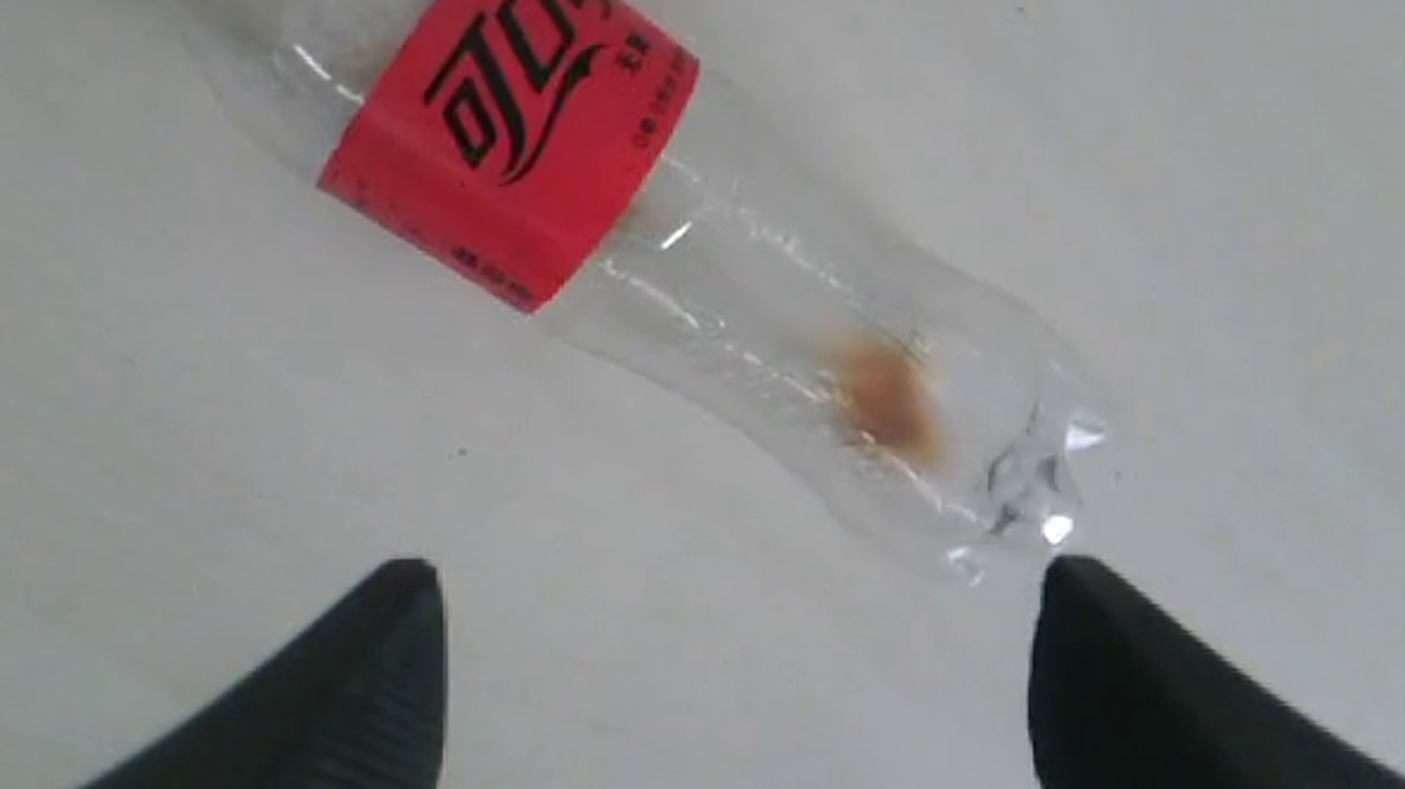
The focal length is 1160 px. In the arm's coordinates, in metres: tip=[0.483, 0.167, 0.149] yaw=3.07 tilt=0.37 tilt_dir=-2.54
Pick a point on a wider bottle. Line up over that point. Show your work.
Wider bottle: pixel (430, 62)
Spot straight below the gripper: (546, 384)
Error right in the picture ≈ -0.027 m
Error up in the picture ≈ 0.064 m
Picture right, in the arm's axes = (cos(yaw), sin(yaw)) = (cos(3.07), sin(3.07)) = (-0.997, 0.072)
Picture up, in the arm's axes = (-sin(yaw), cos(yaw)) = (-0.072, -0.997)
Move = error right * picture right + error up * picture up = -0.027 * (-0.997, 0.072) + 0.064 * (-0.072, -0.997) = (0.022, -0.066) m
Target = tip + move = (0.483, 0.167) + (0.022, -0.066) = (0.505, 0.101) m
Distance to move = sqrt(0.022^2 + (-0.066)^2) = 0.070 m
Lined up before the move (within 0.02 m)? 0.070 >= 0.02, so no
